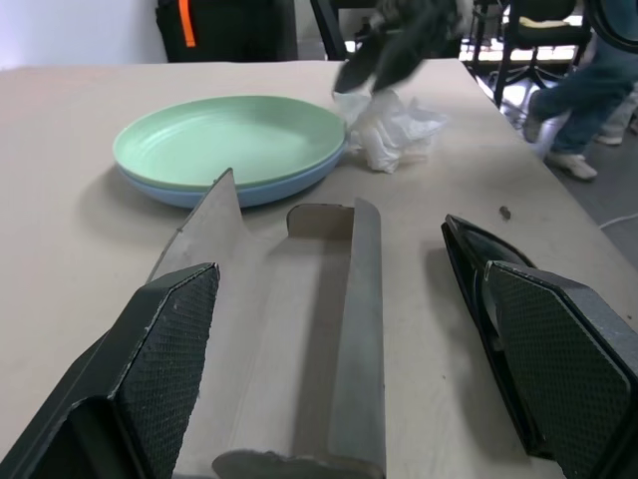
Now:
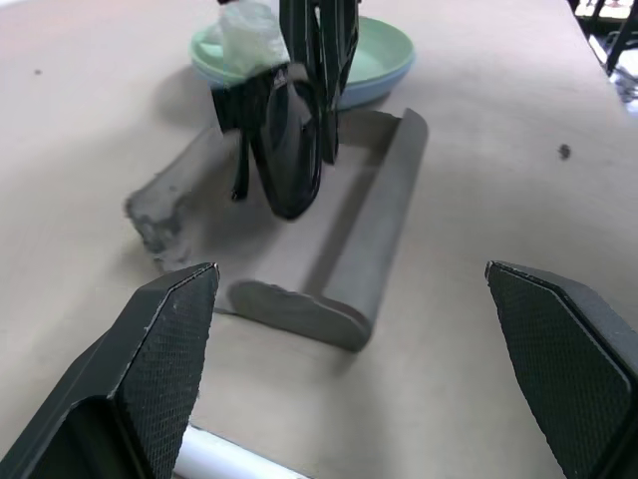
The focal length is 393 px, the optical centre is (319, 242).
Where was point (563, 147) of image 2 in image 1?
[503, 209]
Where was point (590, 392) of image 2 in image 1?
on the gripper
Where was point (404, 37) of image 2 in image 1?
[332, 117]
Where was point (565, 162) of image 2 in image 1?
[508, 224]
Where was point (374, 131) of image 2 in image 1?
[325, 222]
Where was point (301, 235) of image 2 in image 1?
[275, 357]
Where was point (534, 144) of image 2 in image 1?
[476, 209]
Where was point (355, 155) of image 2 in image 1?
[311, 249]
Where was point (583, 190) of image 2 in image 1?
[534, 251]
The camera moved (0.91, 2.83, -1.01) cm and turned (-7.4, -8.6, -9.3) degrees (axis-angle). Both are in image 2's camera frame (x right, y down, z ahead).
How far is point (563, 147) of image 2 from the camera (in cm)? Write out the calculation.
In image 1: (503, 209)
Lens distortion: small
With the camera's turn undone = (503, 209) rotated by (7.4, 8.6, 9.3) degrees = (592, 191)
Shift in y = 191 - 147 = 44 px
Pixels from centre = 191 - 242 = -51 px
Depth = (focal length · move down - pixels from centre · move ahead) / shift = (393 · 2.83 - (-51) · (-1.01)) / 44 = (1112.19 - 51.51) / 44 = 1060.68 / 44 = 24.1 cm
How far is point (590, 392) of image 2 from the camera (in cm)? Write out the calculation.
In image 1: it moves with the camera, so can't triangulate
Depth ≈ 6.3 cm
